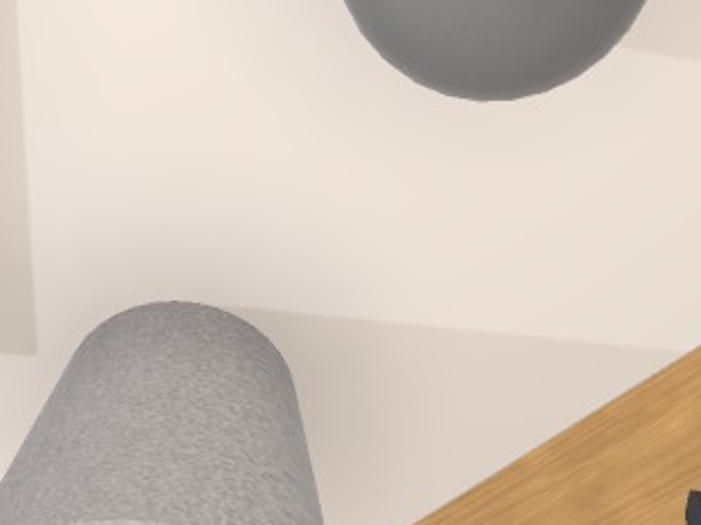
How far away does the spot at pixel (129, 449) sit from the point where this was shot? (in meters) Depth: 0.232 m.
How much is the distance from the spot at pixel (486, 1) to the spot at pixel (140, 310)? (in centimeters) That's roughly 12.4 cm.
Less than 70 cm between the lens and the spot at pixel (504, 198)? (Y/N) Y.
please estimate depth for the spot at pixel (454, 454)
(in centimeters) Looks like 32.0 cm.
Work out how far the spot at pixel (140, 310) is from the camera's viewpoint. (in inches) It's 11.6 in away.
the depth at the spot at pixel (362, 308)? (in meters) Around 0.299 m.
